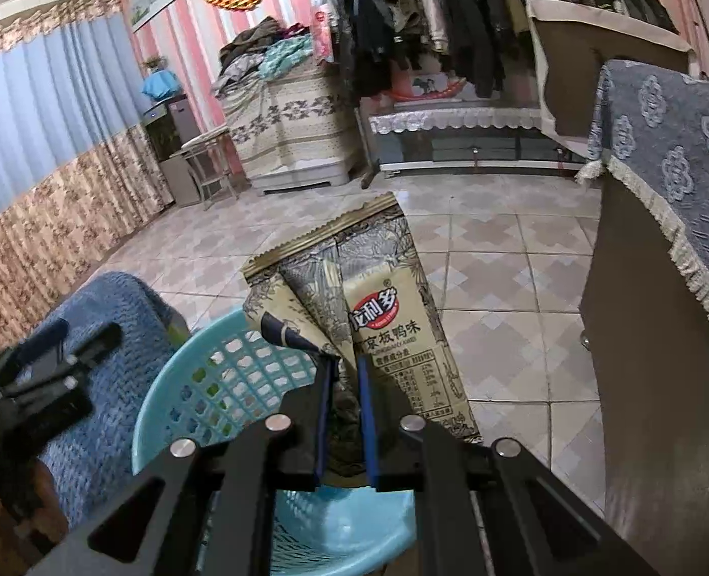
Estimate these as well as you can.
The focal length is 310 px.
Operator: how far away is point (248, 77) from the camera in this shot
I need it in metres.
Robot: 1.490 metres
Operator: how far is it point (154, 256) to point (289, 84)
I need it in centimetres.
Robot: 141.8 centimetres
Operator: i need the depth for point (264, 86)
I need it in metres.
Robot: 1.517 metres
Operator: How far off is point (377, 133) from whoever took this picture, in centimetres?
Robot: 169.5 centimetres
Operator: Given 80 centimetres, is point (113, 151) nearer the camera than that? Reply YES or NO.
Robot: NO
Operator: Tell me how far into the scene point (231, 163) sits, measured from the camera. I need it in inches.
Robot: 92.6 inches
